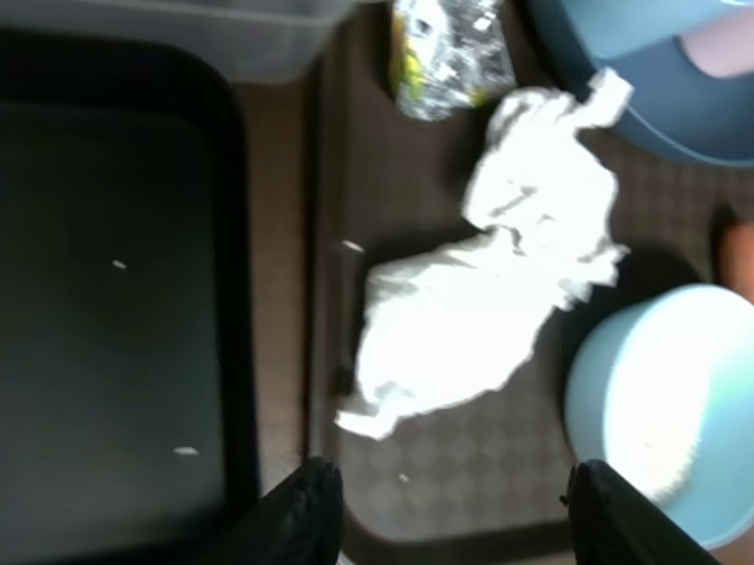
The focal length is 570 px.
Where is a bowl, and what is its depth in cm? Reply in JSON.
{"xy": [737, 122], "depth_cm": 30.5}
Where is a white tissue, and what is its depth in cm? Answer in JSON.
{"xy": [463, 300], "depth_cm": 22.7}
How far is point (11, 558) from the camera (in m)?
0.183
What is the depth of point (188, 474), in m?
0.206
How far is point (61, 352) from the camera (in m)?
0.191
